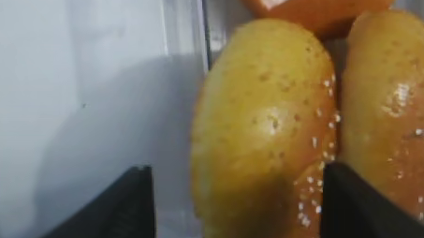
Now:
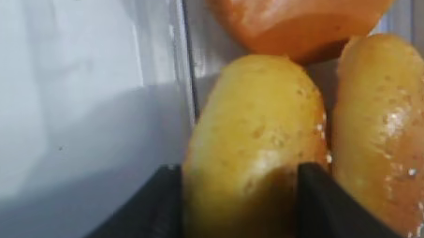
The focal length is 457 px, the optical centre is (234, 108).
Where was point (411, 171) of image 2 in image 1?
[418, 131]
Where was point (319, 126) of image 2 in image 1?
[326, 83]
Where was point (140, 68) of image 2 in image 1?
[164, 38]
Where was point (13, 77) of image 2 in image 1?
[50, 38]
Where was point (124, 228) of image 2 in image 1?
on the gripper
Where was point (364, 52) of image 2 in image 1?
[373, 21]
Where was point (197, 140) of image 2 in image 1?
[211, 84]
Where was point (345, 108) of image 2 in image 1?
[354, 70]
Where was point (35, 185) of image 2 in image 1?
[64, 140]
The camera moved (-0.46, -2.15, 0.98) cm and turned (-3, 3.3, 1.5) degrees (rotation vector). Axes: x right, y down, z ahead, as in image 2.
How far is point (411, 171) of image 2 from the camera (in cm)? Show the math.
Same point in image 1: (418, 131)
Lens distortion: small
Corrected for the turn = (418, 131) rotated by (3, -3.3, -1.5) degrees = (388, 102)
Disparity in y = 102 - 171 = -69 px
Pixels from centre = 102 - 108 = -6 px
Depth = (focal length · move down - pixels from centre · move ahead) / disparity = (457 · (-2.15) - (-6) · 0.98) / (-69) = (-982.55 - (-5.88)) / (-69) = -976.67 / (-69) = 14.2 cm
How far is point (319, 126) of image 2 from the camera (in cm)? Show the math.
Same point in image 1: (326, 83)
Lens distortion: small
Corrected for the turn = (326, 83) rotated by (3, -3.3, -1.5) degrees = (298, 57)
Disparity in y = 57 - 126 = -69 px
Pixels from centre = 57 - 108 = -51 px
Depth = (focal length · move down - pixels from centre · move ahead) / disparity = (457 · (-2.15) - (-51) · 0.98) / (-69) = (-982.55 - (-49.98)) / (-69) = -932.57 / (-69) = 13.5 cm
